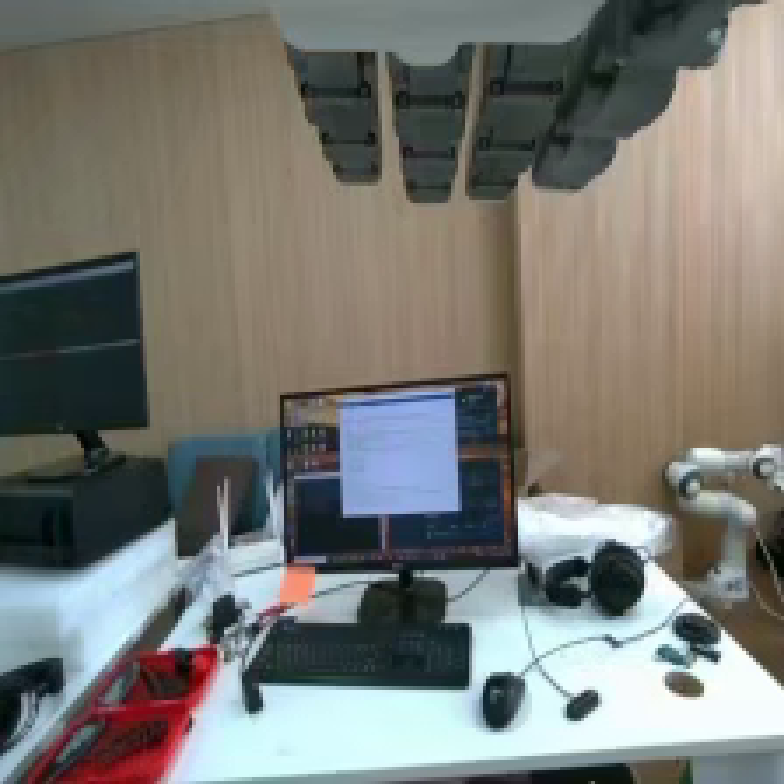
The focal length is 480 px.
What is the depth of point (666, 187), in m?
2.402
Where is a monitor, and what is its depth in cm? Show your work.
Pixel: (407, 481)
Endpoints: (286, 505), (514, 494)
Span in pixels = √((514 − 286)² + (505 − 494)²) = 228 px
Actual span ≈ 52.0 cm
Distance from the camera = focal length × actual span / span in pixels = 480 × 52.0 / 228 = 109.5 cm
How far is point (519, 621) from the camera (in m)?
1.023
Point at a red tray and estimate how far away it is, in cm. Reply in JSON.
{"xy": [166, 719], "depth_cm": 82.6}
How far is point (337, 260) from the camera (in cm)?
259.3
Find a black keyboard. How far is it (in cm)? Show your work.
Pixel: (327, 656)
Endpoints: (261, 652), (470, 656)
Span in pixels = √((470 − 261)² + (656 − 652)²) = 209 px
Actual span ≈ 42.4 cm
Distance from the camera = focal length × actual span / span in pixels = 480 × 42.4 / 209 = 97.4 cm
